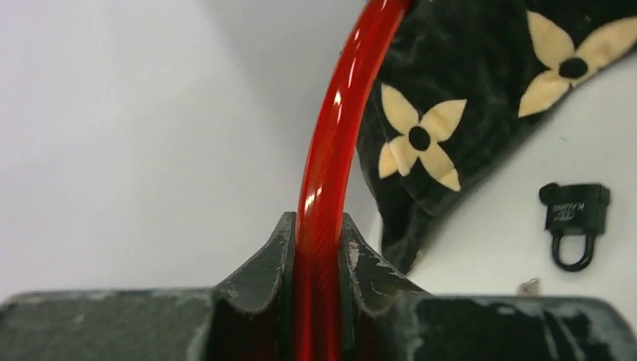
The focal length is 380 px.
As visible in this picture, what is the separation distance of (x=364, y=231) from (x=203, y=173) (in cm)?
34.8

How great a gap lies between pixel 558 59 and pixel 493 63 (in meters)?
0.075

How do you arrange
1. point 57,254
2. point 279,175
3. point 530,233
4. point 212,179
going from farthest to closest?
1. point 279,175
2. point 212,179
3. point 57,254
4. point 530,233

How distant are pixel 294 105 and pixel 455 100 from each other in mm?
390

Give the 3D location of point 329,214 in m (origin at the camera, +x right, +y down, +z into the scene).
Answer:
(0.003, 0.010, 0.107)

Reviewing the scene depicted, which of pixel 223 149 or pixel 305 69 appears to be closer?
pixel 223 149

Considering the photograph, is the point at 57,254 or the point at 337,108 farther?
the point at 57,254

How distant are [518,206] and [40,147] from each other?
710mm

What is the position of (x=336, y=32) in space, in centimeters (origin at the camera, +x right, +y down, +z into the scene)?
(4.1, -34.4, 86.3)

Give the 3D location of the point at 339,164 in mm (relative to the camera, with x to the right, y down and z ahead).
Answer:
(6, -5, 109)

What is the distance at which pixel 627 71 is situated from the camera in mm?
413

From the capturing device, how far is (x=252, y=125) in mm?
747

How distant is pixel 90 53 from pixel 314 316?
2.365ft

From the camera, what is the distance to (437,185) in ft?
1.734

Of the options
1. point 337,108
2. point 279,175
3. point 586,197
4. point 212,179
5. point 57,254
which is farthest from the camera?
point 279,175

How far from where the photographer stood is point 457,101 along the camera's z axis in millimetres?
478

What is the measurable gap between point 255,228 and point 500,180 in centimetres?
43.1

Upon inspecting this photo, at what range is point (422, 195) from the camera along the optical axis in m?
0.539

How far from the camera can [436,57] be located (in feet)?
1.575

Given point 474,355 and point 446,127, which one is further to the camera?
point 446,127

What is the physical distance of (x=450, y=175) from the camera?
52.0cm

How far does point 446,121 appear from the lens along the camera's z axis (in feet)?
1.599

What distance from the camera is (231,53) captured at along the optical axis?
752 millimetres
